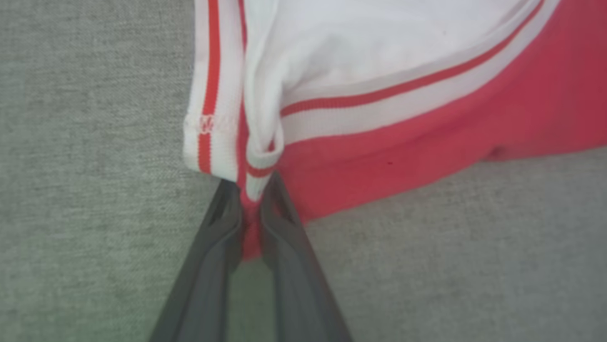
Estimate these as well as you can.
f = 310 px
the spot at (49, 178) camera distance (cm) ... 8.9
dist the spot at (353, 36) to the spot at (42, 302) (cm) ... 13.0
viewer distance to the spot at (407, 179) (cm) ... 10.9
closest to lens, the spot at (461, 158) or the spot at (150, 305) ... spot at (150, 305)
